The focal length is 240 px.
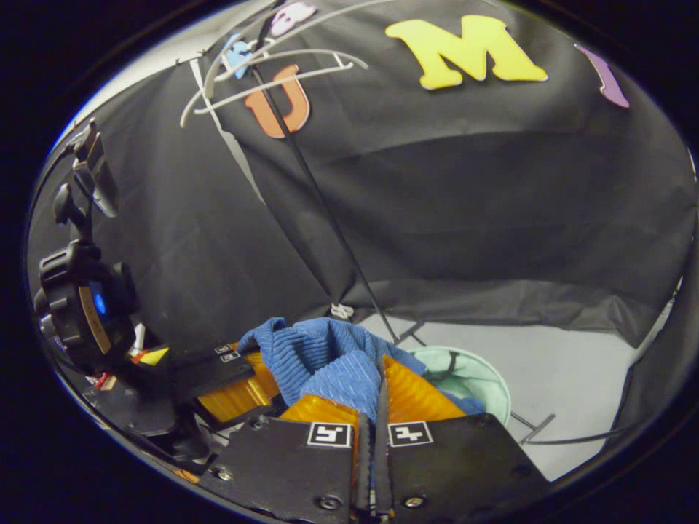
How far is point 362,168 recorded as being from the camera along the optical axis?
0.678m

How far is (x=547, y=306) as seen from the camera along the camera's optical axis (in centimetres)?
67.1

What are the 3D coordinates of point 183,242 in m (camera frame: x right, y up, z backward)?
(-0.738, 0.101, -0.829)

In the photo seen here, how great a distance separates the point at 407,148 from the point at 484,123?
23.5 cm

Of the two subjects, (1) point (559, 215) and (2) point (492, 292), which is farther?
(2) point (492, 292)

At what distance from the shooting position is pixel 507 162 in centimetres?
44.5

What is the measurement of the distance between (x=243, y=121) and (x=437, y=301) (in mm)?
1199

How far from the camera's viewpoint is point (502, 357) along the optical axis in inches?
28.03

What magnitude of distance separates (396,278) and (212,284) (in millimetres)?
851

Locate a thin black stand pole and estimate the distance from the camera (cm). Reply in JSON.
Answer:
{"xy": [325, 204], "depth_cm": 66.9}

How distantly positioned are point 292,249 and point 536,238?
1004mm

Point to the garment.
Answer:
[325,360]

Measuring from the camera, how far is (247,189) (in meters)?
0.889

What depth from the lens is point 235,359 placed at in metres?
0.151

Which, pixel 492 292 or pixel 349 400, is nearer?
pixel 349 400

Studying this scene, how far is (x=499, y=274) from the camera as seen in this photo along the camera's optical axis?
2.380 ft

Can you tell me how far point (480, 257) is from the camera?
0.711 metres

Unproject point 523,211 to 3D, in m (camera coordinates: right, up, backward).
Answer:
(0.494, 0.171, -0.513)

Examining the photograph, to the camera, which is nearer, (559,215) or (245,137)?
(559,215)
